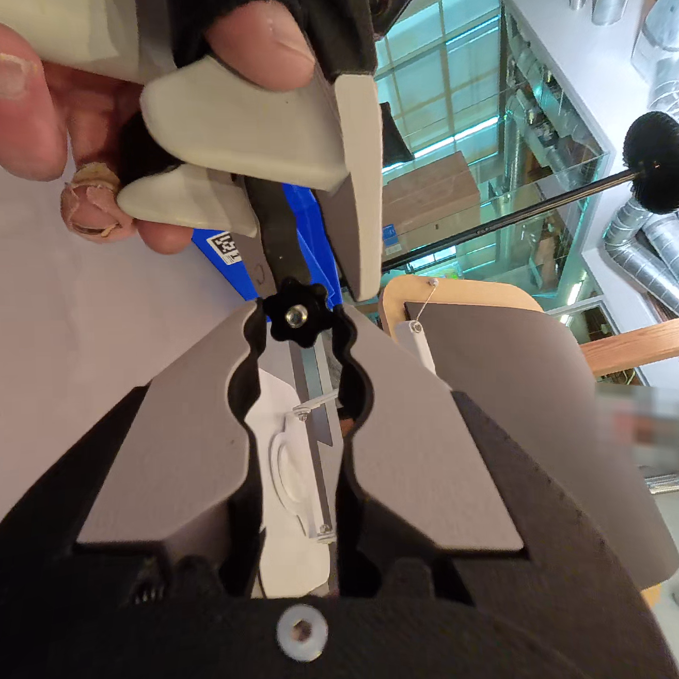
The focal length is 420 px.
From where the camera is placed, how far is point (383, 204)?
408.2 cm

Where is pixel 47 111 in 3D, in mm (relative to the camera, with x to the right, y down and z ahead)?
(-78, -60, 103)

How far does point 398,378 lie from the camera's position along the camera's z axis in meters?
0.099

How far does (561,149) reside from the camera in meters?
4.794

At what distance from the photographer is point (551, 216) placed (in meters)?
5.157

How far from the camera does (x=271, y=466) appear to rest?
0.402m

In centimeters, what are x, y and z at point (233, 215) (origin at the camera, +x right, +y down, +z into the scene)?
(-3.9, -4.4, 14.6)

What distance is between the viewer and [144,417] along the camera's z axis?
3.19 inches

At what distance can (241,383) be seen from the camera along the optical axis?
0.098 m

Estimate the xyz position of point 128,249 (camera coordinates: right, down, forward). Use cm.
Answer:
(-16.3, -6.9, 30.3)

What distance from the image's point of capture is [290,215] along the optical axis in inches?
6.10

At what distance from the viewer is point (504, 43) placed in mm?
5139
